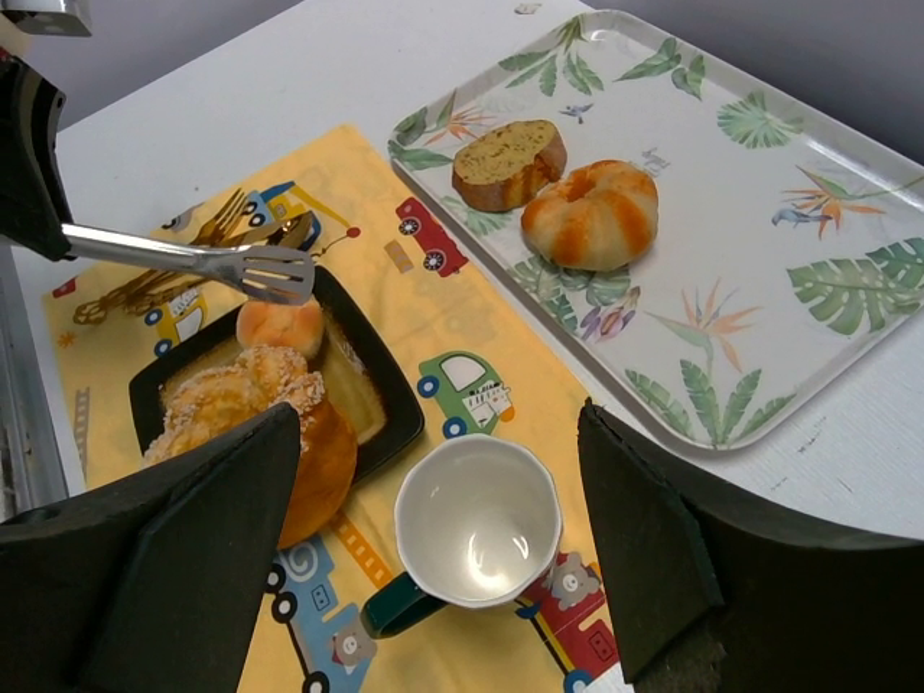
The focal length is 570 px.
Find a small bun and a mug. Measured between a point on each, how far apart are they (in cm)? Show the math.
Small bun: pixel (279, 325), depth ≈ 42.5 cm
Mug: pixel (477, 523), depth ≈ 35.9 cm
Difference in the image plane ≈ 19.6 cm
Depth difference = 42.5 − 35.9 = 6.6 cm
Total distance = √(difference in the image plane² + depth difference²) = √(19.6² + 6.6²) = 20.7 cm
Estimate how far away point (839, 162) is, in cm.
47.1
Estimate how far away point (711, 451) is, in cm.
37.6
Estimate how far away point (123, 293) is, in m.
0.551
